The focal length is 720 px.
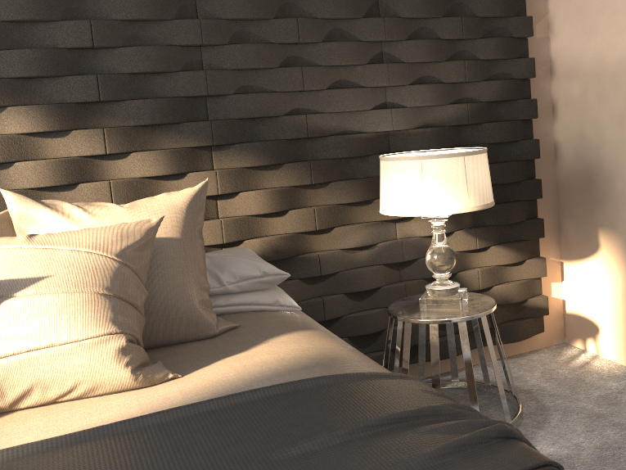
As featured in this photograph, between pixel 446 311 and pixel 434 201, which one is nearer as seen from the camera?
pixel 434 201

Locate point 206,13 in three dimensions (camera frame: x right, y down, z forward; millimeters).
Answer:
(-421, -884, 2898)

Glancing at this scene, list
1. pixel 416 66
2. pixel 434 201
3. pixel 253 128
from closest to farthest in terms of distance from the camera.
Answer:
pixel 434 201
pixel 253 128
pixel 416 66

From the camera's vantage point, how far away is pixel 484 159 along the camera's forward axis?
2727 mm

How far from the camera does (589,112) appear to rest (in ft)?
10.8

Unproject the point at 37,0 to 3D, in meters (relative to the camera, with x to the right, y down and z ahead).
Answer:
(-0.98, -0.84, 2.66)

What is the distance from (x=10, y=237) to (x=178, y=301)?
1.60ft

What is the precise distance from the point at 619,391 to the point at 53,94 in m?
2.58

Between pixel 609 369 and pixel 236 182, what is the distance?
6.31 ft

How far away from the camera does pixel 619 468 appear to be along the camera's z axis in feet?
7.88

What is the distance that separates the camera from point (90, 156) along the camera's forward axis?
2.81m

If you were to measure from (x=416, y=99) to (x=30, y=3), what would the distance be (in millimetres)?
1580

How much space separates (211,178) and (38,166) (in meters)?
0.62

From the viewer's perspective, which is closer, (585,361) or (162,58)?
(162,58)

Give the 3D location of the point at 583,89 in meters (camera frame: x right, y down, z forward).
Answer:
(1.29, -0.70, 3.32)

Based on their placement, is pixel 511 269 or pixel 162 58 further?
pixel 511 269

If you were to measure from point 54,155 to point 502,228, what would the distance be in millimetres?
2018

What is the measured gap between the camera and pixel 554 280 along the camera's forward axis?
368 cm

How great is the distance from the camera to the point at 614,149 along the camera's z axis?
3.17 metres

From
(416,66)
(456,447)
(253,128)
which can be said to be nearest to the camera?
(456,447)

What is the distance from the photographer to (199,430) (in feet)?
5.04

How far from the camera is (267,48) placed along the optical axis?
9.71ft

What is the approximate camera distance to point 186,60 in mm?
2883
